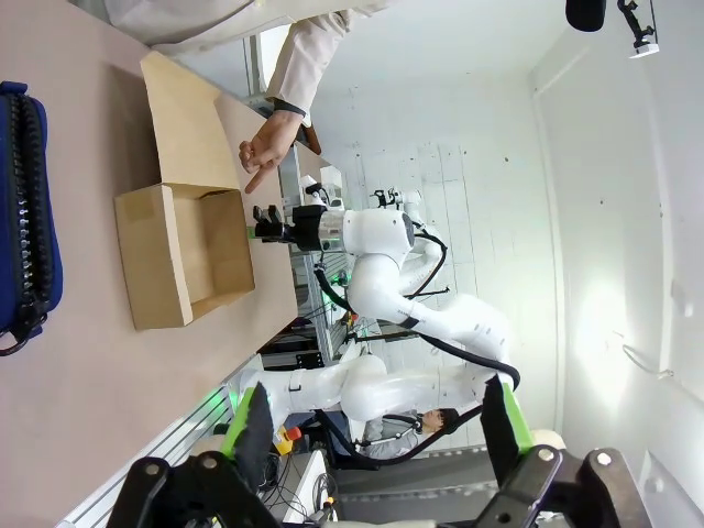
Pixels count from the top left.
[INFO] the point at [369, 85] vs the point at [635, 250] nearer: The point at [635, 250]
[INFO] the point at [128, 243] vs the point at [479, 238] nearer: The point at [128, 243]
[INFO] the point at [540, 300] vs the point at [451, 31] nearer: The point at [451, 31]
[INFO] the point at [605, 135] depth value: 206 cm
[INFO] Euclidean the point at [479, 238]–the point at [451, 31]: 176 cm
